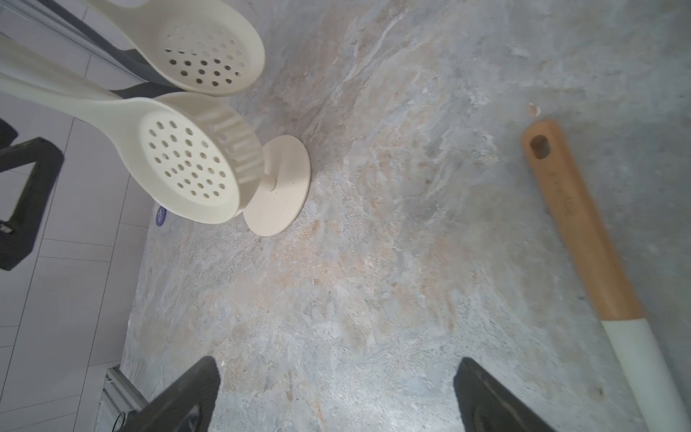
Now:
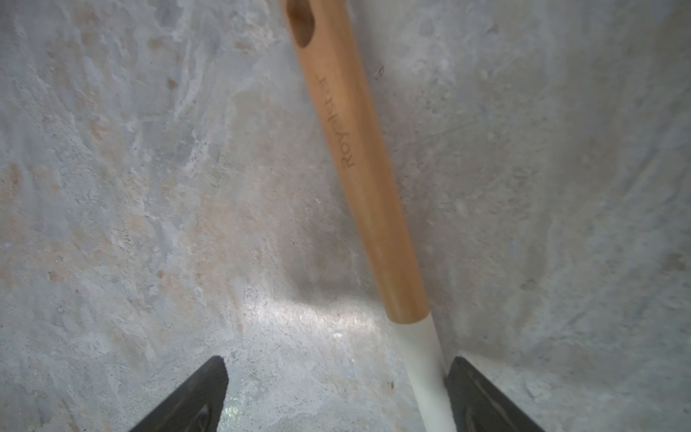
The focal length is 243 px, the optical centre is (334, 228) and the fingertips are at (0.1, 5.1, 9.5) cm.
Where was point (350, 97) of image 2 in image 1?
[574, 180]
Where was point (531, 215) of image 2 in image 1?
out of view
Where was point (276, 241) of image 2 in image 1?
[489, 266]
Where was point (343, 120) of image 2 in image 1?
[568, 191]
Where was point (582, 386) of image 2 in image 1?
out of view
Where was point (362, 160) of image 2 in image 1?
[582, 211]
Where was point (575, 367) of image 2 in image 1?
out of view
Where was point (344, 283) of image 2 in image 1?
[547, 297]
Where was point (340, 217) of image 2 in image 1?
[543, 253]
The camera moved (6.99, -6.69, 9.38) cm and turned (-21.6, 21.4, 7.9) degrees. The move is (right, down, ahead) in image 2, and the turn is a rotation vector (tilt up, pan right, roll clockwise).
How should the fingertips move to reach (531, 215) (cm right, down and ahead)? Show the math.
In image 1: out of view, so can't triangulate
Depth by eye: about 9.1 cm
Right of the camera = (x - centre x) * depth / focal length = (531 - 334) * 9.1 / 243 = 7.4 cm
Down from the camera = (y - centre y) * depth / focal length = (215 - 228) * 9.1 / 243 = -0.5 cm
From the fingertips = (right, down, depth) - fingertips = (7.4, -0.5, 9.1) - (0.1, 5.1, 9.5) = (7.3, -5.6, -0.4) cm
Between the fingers? no
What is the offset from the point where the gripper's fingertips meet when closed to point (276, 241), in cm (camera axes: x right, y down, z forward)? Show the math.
In image 1: (489, 266)
Lens distortion: small
Corrected for the turn = (489, 266) rotated by (21.6, -21.4, -7.9) degrees = (381, 160)
Disparity in x = 381 - 276 = 105 px
Pixels from centre = 381 - 334 = 47 px
Depth = (focal length * move right - pixels from centre * move ahead) / disparity = (243 * 6.99 - 47 * 9.38) / 105 = (1698.57 - 440.86) / 105 = 1257.71 / 105 = 12.0 cm
Right of the camera = (x - centre x) * depth / focal length = (276 - 334) * 12.0 / 243 = -2.9 cm
Down from the camera = (y - centre y) * depth / focal length = (241 - 228) * 12.0 / 243 = 0.6 cm
From the fingertips = (right, down, depth) - fingertips = (-2.9, 0.6, 12.0) - (0.1, 5.1, 9.5) = (-3.0, -4.5, 2.5) cm
Between the fingers? no
